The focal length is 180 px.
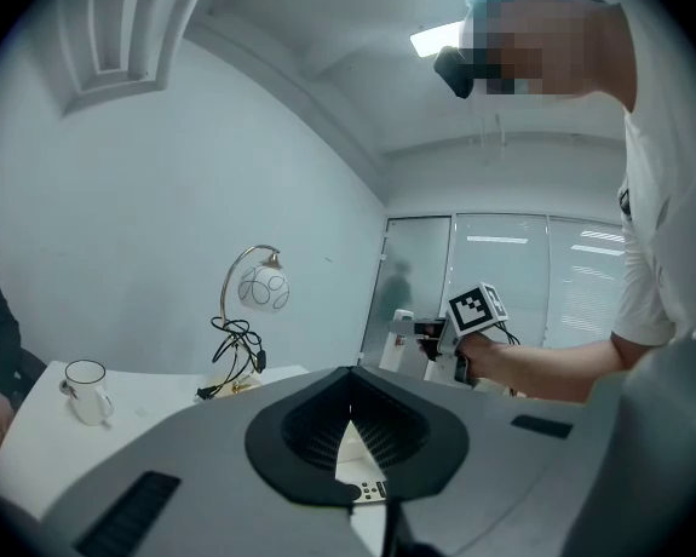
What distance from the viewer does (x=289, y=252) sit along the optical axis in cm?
145.9

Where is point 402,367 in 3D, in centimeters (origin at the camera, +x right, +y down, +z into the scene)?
(65.5, 107.5, 202.6)

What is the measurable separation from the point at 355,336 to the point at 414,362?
2.610ft

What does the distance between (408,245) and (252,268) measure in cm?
218.9

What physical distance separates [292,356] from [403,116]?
10.241 ft

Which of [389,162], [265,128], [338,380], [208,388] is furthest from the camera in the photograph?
[389,162]

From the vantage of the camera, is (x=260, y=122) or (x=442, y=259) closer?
(x=260, y=122)

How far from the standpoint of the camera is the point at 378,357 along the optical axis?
2.23 m

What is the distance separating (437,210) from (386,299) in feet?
4.42

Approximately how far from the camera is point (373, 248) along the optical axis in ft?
7.85

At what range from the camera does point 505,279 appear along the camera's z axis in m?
1.56

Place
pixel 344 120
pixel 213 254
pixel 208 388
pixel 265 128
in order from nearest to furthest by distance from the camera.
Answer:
1. pixel 208 388
2. pixel 213 254
3. pixel 265 128
4. pixel 344 120

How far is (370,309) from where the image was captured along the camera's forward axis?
7.979ft

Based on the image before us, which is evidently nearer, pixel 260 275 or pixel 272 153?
pixel 260 275

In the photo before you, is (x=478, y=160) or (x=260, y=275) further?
(x=478, y=160)

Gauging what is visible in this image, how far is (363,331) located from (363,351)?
0.28 m

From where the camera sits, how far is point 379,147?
2.45 meters

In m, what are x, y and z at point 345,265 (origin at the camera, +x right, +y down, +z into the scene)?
(-0.027, -0.141, 2.008)

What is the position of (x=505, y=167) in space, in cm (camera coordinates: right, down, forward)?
(198.8, -141.6, 168.0)

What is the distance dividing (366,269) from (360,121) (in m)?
2.02

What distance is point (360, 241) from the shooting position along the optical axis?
2166 millimetres

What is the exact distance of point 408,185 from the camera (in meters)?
2.47

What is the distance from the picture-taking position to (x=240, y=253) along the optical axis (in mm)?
1148
